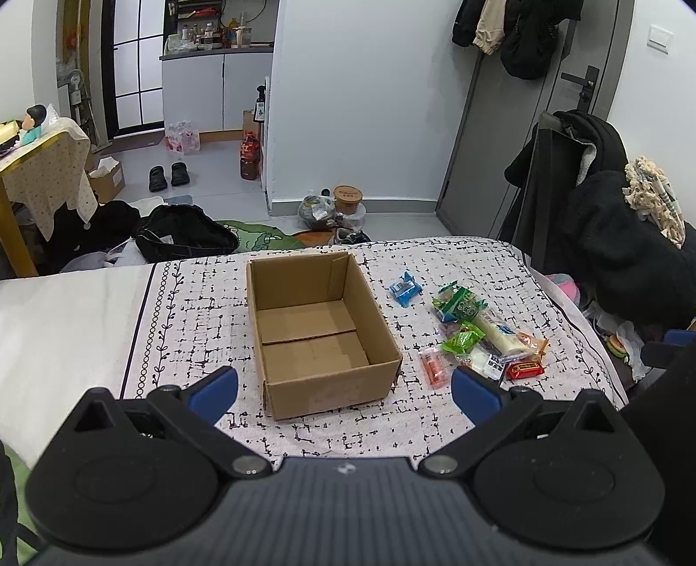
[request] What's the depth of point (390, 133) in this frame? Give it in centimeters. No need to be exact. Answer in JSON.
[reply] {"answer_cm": 146}
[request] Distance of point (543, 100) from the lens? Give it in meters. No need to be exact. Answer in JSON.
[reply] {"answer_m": 0.95}
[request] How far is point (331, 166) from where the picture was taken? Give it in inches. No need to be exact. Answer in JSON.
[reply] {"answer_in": 60}
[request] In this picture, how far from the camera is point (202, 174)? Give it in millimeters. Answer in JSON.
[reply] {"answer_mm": 1821}
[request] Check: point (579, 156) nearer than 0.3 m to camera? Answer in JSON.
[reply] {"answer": false}
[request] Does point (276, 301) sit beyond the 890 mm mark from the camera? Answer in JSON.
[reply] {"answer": false}
